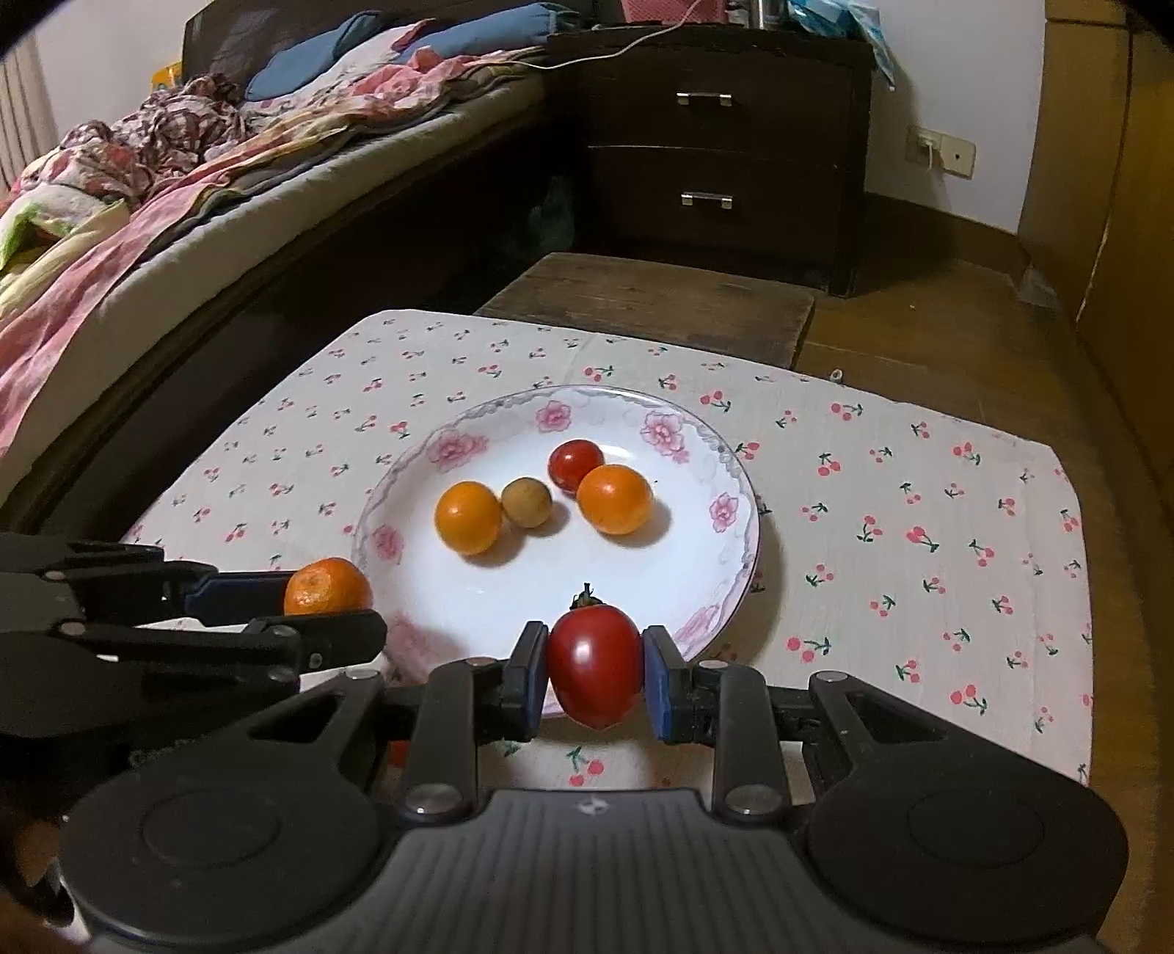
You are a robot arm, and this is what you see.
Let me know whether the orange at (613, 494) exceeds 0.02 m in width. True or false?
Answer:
True.
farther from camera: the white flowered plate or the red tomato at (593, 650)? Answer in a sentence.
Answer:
The white flowered plate is the more distant one.
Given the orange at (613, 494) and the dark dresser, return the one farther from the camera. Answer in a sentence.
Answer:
The farther one is the dark dresser.
